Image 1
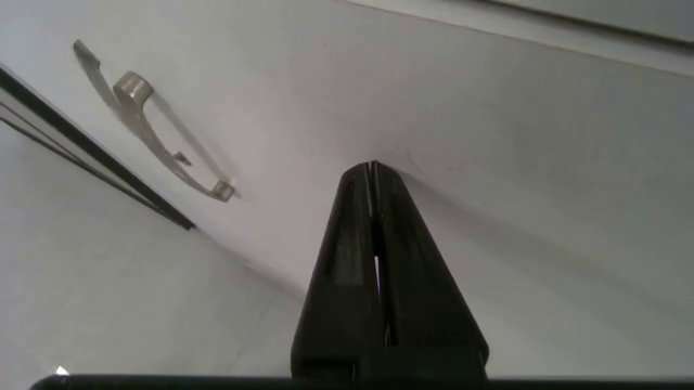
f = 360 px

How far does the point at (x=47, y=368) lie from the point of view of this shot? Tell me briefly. The z-distance from the camera to the point at (x=47, y=368) is 85.6 cm.
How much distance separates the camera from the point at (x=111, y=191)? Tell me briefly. From the lens, the point at (x=111, y=191) is about 107.2 cm away.
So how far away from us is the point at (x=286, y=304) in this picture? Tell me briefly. Along the camera's viewing axis, the point at (x=286, y=304) is 83.3 cm out.
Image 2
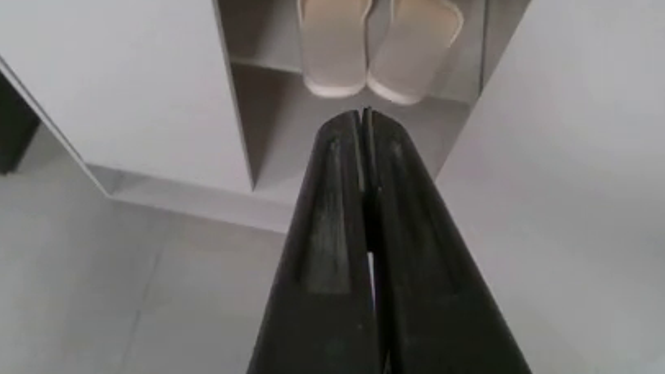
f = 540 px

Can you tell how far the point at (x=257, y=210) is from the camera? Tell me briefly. In camera coordinates, the point at (x=257, y=210) has a depth of 90.9 cm.
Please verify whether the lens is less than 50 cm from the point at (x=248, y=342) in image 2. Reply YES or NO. NO
